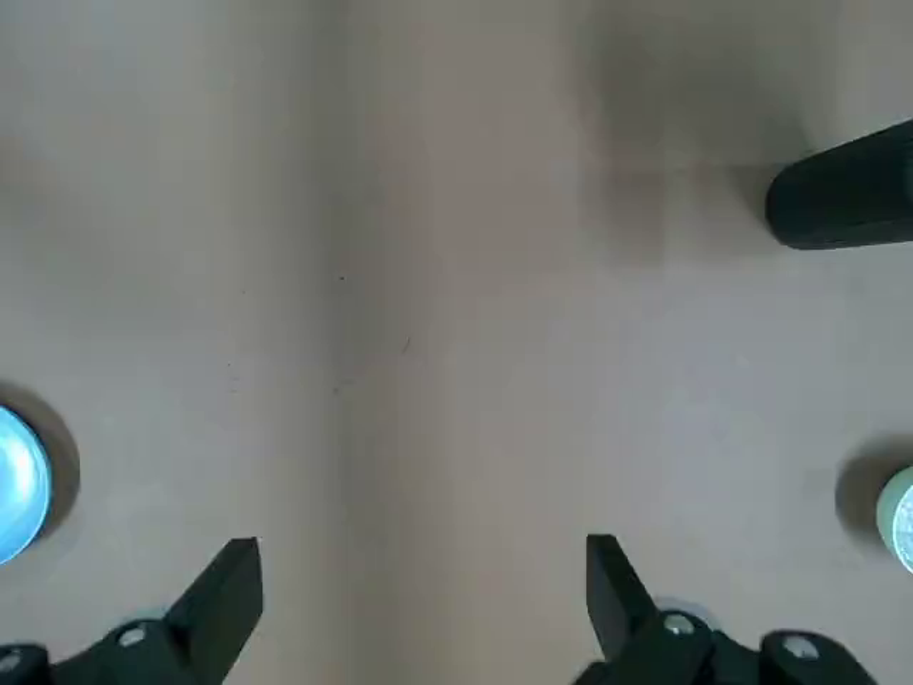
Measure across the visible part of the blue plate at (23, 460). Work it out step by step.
Real size: about 13.2 cm
Opposite edges: (25, 423), (25, 547)
Size in the image = 547 - 423 = 124 px
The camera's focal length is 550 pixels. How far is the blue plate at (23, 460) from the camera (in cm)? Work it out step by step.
Depth = focal length * real size / size in the image = 550 * 13.2 / 124 = 58.5 cm
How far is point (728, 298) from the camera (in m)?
0.602
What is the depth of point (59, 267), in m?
0.585
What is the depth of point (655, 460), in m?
0.616
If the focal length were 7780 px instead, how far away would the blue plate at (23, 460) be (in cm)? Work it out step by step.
Depth = focal length * real size / size in the image = 7780 * 13.2 / 124 = 828.2 cm
